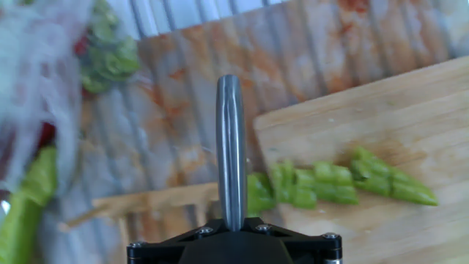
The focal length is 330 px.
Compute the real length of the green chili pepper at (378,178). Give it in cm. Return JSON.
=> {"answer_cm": 9}
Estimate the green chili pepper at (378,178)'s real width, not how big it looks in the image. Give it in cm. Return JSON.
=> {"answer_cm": 3}
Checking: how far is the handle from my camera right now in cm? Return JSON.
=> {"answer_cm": 15}
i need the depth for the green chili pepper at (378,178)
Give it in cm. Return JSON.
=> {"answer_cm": 37}
